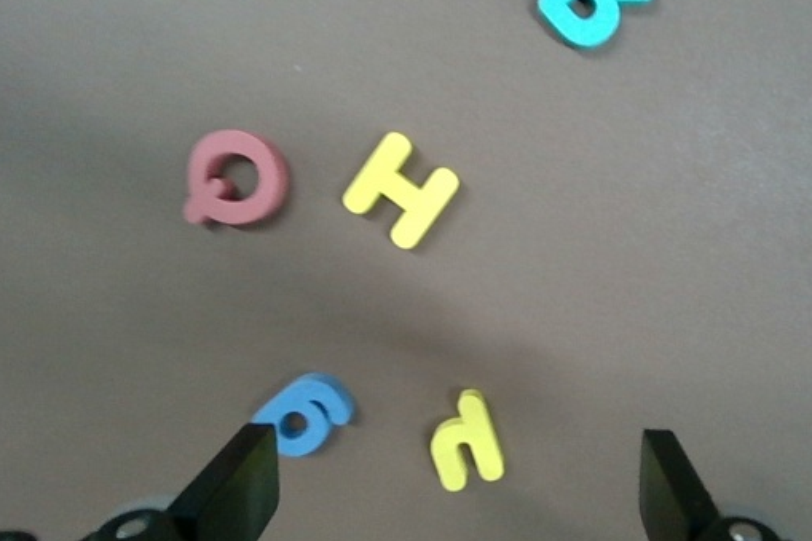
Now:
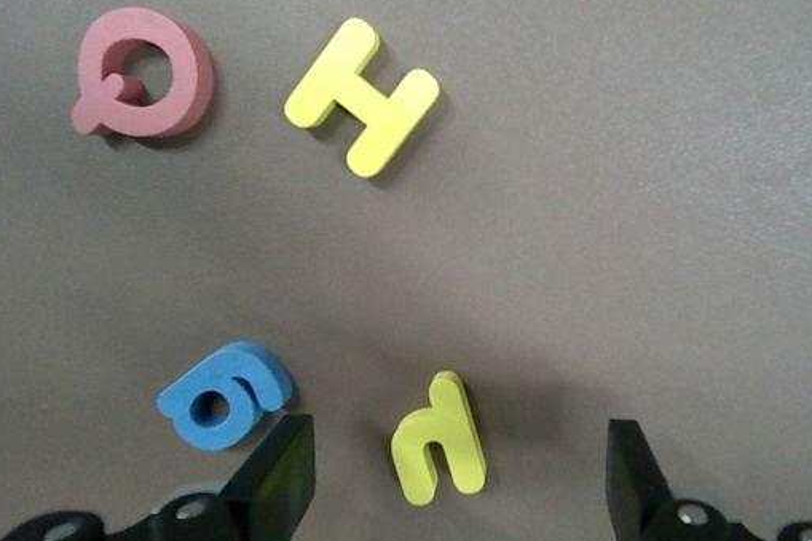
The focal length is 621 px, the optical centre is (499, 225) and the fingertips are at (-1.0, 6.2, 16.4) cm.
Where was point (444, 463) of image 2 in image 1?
[472, 459]
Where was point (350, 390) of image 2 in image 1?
[398, 406]
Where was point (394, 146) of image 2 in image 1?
[426, 225]
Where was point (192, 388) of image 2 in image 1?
[278, 410]
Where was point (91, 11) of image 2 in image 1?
[197, 132]
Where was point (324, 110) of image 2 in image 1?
[373, 200]
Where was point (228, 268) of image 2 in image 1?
[302, 318]
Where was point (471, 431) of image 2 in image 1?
[492, 434]
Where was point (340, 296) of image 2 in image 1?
[388, 335]
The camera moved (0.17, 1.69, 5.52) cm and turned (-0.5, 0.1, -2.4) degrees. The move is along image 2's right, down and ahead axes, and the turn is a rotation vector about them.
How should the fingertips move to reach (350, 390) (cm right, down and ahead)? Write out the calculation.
Same point in image 1: (398, 406)
Lens distortion: small
With the camera's turn undone = (398, 406) rotated by (0.5, -0.1, 2.4) degrees = (390, 396)
Parallax in x = 390 - 350 = 40 px
Pixels from centre = 390 - 499 = -109 px
Depth = (focal length * move right - pixels from centre * move ahead) / parallax = (621 * 0.17 - (-109) * 5.52) / 40 = (105.57 - (-601.68)) / 40 = 707.25 / 40 = 17.7 cm
Right of the camera = (x - centre x) * depth / focal length = (350 - 499) * 17.7 / 621 = -4.2 cm
Down from the camera = (y - centre y) * depth / focal length = (390 - 225) * 17.7 / 621 = 4.7 cm
From the fingertips = (right, down, depth) - fingertips = (-4.2, 4.7, 17.7) - (-1.0, 6.2, 16.4) = (-3.2, -1.5, 1.3) cm
Would closing now pinch that exact spot? maybe
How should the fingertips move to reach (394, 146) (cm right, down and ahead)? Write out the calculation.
Same point in image 1: (426, 225)
Lens distortion: small
With the camera's turn undone = (426, 225) rotated by (0.5, -0.1, 2.4) degrees = (425, 217)
Parallax in y = 217 - 146 = 71 px
Pixels from centre = 217 - 225 = -8 px
Depth = (focal length * move down - pixels from centre * move ahead) / parallax = (621 * 1.69 - (-8) * 5.52) / 71 = (1049.49 - (-44.16)) / 71 = 1093.65 / 71 = 15.4 cm
Right of the camera = (x - centre x) * depth / focal length = (394 - 499) * 15.4 / 621 = -2.6 cm
Down from the camera = (y - centre y) * depth / focal length = (146 - 225) * 15.4 / 621 = -2.0 cm
From the fingertips = (right, down, depth) - fingertips = (-2.6, -2.0, 15.4) - (-1.0, 6.2, 16.4) = (-1.6, -8.2, -1.0) cm
Would closing now pinch that exact spot? no
